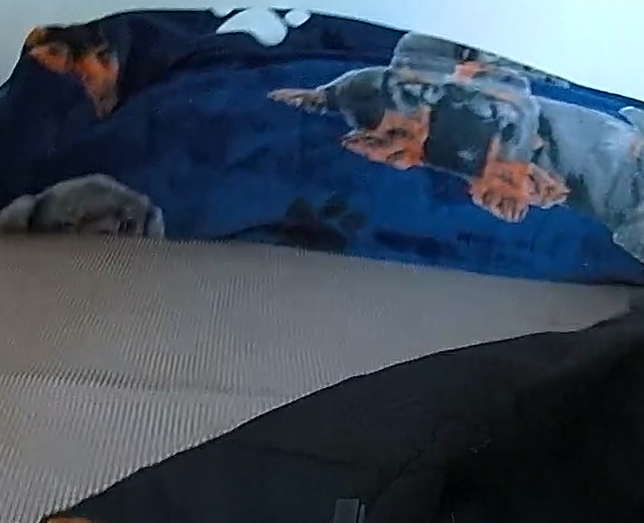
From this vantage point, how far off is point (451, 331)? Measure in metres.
Around 0.391 metres.
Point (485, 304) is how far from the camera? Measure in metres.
Estimated at 0.434 metres.
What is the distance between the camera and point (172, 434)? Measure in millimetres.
272 millimetres.
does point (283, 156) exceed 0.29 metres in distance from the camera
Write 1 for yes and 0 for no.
1
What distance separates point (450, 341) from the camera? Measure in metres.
Depth: 0.382 metres.
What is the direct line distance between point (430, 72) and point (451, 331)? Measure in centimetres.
About 24.5 centimetres apart.
